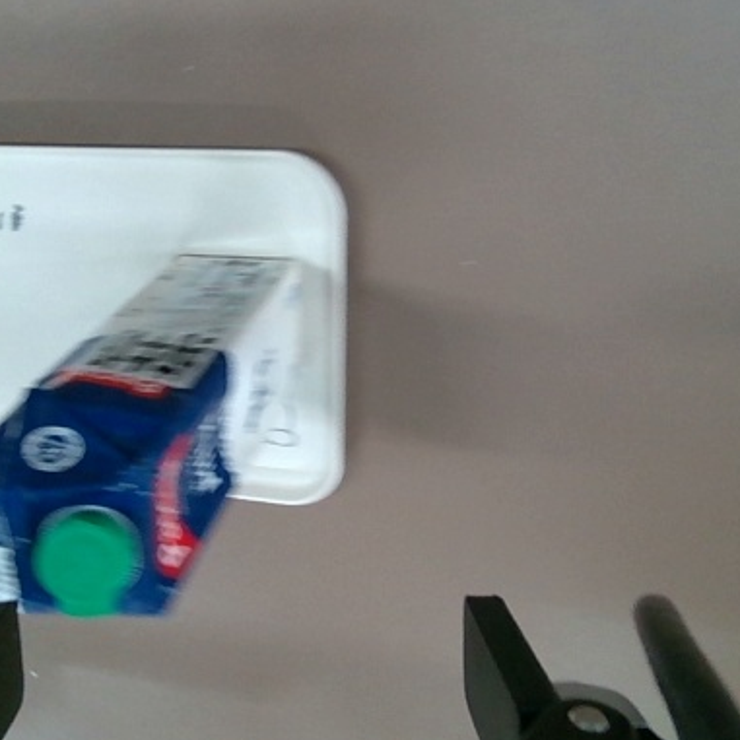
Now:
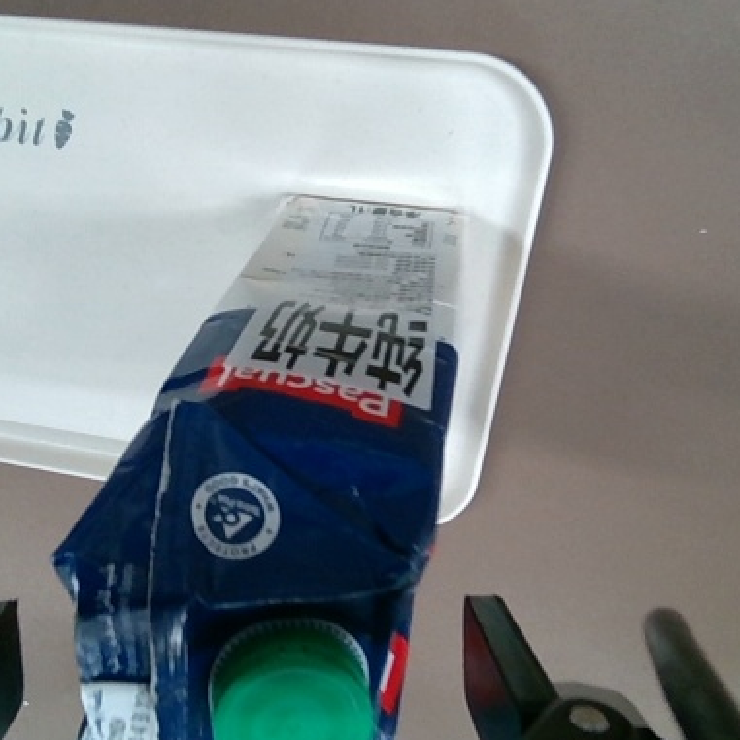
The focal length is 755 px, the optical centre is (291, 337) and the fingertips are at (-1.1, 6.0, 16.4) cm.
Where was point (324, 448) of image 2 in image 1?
[111, 411]
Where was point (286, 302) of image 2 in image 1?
[129, 330]
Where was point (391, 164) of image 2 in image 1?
[242, 229]
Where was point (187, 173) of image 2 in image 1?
[102, 244]
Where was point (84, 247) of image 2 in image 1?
[38, 300]
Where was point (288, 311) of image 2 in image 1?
[126, 336]
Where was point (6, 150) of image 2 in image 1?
out of view
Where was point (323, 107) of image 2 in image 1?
[187, 193]
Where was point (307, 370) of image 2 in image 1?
[117, 369]
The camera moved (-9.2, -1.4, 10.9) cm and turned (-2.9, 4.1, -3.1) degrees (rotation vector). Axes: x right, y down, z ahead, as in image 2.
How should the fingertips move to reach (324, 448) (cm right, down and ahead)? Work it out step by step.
Match in image 1: (111, 411)
Lens distortion: small
Without the rotation = (111, 411) rotated by (2.9, -4.1, 3.1) degrees = (51, 362)
Parallax in x = 51 - 324 = -273 px
Pixels from centre = 51 - 291 = -240 px
Depth = (focal length × move right - pixels from centre × move ahead) / parallax = (755 × (-9.2) - (-240) × 10.9) / (-273) = (-6946 - (-2616)) / (-273) = -4330 / (-273) = 15.9 cm
Right of the camera = (x - centre x) × depth / focal length = (324 - 291) × 15.9 / 755 = 0.7 cm
Down from the camera = (y - centre y) × depth / focal length = (448 - 337) × 15.9 / 755 = 2.3 cm
From the fingertips = (right, down, depth) - fingertips = (0.7, 2.3, 15.9) - (-1.1, 6.0, 16.4) = (1.8, -3.7, -0.5) cm
Would closing now pinch that exact spot? no
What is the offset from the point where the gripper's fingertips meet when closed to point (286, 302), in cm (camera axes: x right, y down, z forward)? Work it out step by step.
Match in image 1: (129, 330)
Lens distortion: small
Without the rotation = (129, 330) rotated by (2.9, -4.1, 3.1) degrees = (73, 281)
Parallax in x = 73 - 286 = -213 px
Pixels from centre = 73 - 291 = -218 px
Depth = (focal length × move right - pixels from centre × move ahead) / parallax = (755 × (-9.2) - (-218) × 10.9) / (-213) = (-6946 - (-2376.2)) / (-213) = -4569.8 / (-213) = 21.5 cm
Right of the camera = (x - centre x) × depth / focal length = (286 - 291) × 21.5 / 755 = -0.1 cm
Down from the camera = (y - centre y) × depth / focal length = (302 - 337) × 21.5 / 755 = -1.0 cm
From the fingertips = (right, down, depth) - fingertips = (-0.1, -1.0, 21.5) - (-1.1, 6.0, 16.4) = (1.0, -7.0, 5.1) cm
Would closing now pinch that exact spot? no
